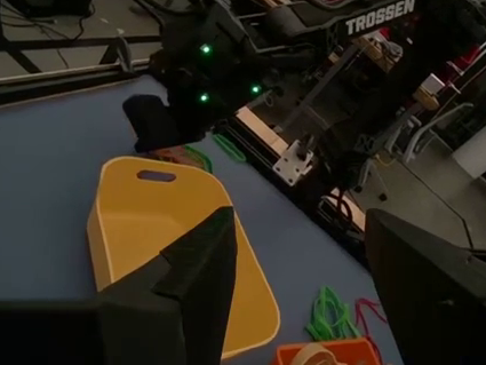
lateral offset of the yellow smooth-walled plastic basket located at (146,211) from the gripper fingers, in meters? Answer in JSON. Count right as positive.
Answer: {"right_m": -0.156}
If the hand keeps moving straight where it points, how far until the fingertips are level with the yellow smooth-walled plastic basket, in meters? Answer in JSON.
Answer: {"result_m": 0.292}
